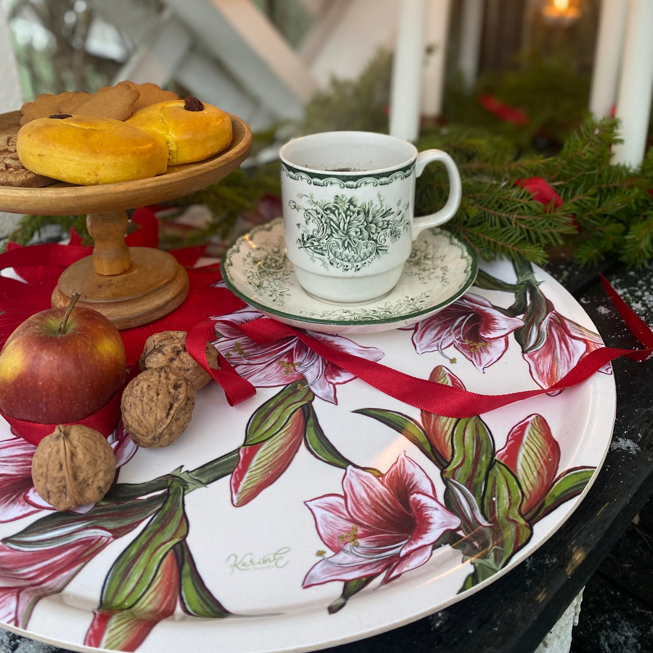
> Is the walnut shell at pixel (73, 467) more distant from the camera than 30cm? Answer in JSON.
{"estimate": true}
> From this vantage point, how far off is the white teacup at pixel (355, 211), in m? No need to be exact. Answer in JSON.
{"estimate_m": 0.53}
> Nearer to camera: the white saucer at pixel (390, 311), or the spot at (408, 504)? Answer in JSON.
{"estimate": "spot at (408, 504)"}
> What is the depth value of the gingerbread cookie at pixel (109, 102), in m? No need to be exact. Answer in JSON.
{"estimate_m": 0.53}
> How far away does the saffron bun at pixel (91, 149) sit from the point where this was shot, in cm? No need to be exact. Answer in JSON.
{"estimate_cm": 48}
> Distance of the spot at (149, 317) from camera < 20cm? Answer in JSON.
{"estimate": false}
